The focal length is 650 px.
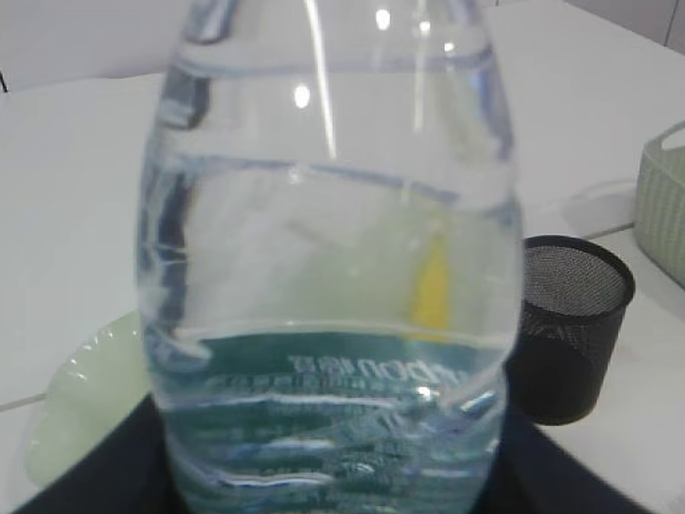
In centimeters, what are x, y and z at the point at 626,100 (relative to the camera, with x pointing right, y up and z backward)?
(35.7, 19.7, -84.6)

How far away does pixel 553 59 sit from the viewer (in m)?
0.95

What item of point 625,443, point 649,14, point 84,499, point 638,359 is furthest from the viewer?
point 649,14

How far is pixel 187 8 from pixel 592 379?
76.6cm

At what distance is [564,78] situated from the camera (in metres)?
0.90

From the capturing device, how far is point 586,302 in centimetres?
45.6

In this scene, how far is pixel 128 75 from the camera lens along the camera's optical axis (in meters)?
0.97

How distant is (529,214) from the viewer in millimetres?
661

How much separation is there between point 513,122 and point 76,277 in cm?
53.3

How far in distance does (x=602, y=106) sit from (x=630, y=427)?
50.2cm

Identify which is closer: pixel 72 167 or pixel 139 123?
pixel 72 167

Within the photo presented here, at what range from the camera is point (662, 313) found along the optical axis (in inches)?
21.62

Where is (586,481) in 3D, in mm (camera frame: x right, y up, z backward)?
(30, -28, -84)

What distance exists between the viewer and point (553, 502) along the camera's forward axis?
0.257ft

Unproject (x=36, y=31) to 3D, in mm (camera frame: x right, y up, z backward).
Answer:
(-419, 309, -882)

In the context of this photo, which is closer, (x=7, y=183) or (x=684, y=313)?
(x=684, y=313)

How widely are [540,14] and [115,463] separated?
1.15m

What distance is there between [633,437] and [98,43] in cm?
83.2

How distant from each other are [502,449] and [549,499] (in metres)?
0.01

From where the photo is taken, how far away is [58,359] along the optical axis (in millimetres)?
519

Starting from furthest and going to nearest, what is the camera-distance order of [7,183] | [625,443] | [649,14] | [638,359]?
[649,14] > [7,183] > [638,359] > [625,443]

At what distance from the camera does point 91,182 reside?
727 millimetres

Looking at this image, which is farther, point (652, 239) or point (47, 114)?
point (47, 114)
